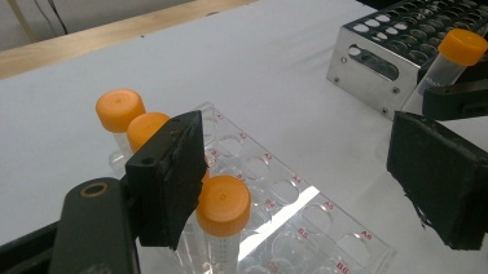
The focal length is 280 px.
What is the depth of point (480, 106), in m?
0.158
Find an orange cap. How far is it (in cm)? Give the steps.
Location: (223, 211)
Edges: (223, 176), (223, 237)
Span in the image = 237 - 176 = 61 px
Physical span ≈ 2.2 cm
Depth = focal length · physical span / span in the image = 280 · 2.2 / 61 = 10.1 cm
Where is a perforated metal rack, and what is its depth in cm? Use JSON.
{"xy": [385, 52], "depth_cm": 29.2}
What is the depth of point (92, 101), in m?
0.301
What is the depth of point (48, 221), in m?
0.210
